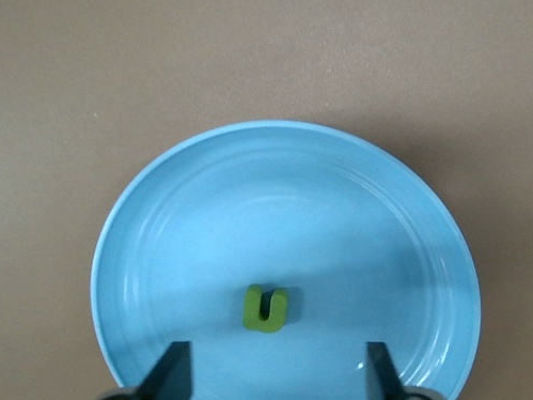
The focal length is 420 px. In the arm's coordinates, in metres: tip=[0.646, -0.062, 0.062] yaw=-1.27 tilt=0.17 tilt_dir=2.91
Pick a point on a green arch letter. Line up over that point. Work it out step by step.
Green arch letter: at (266, 309)
Where the gripper would land: (295, 291)
Gap right in the picture ≈ -0.016 m
Gap up in the picture ≈ -0.011 m
Picture right, in the arm's axes = (cos(yaw), sin(yaw)) = (cos(-1.27), sin(-1.27)) = (0.296, -0.955)
Picture up, in the arm's axes = (-sin(yaw), cos(yaw)) = (0.955, 0.296)
Move = gap right × picture right + gap up × picture up = -0.016 × (0.296, -0.955) + (-0.011) × (0.955, 0.296) = (-0.015, 0.012) m
Target = tip + move = (0.646, -0.062) + (-0.015, 0.012) = (0.631, -0.050) m
Length of the move = √((-0.015)² + 0.012²) = 0.019 m
Lined up to begin with (within 0.02 m)? 0.019 < 0.02, so yes
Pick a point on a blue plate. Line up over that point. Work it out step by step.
Blue plate: at (173, 219)
Where the gripper would land: (295, 291)
Gap right in the picture ≈ -0.064 m
Gap up in the picture ≈ 0.041 m
Picture right, in the arm's axes = (cos(yaw), sin(yaw)) = (cos(-1.27), sin(-1.27)) = (0.296, -0.955)
Picture up, in the arm's axes = (-sin(yaw), cos(yaw)) = (0.955, 0.296)
Move = gap right × picture right + gap up × picture up = -0.064 × (0.296, -0.955) + 0.041 × (0.955, 0.296) = (0.020, 0.073) m
Target = tip + move = (0.646, -0.062) + (0.020, 0.073) = (0.666, 0.011) m
Length of the move = √(0.020² + 0.073²) = 0.076 m
Lined up to begin with (within 0.02 m)? 0.076 ≥ 0.02, so no
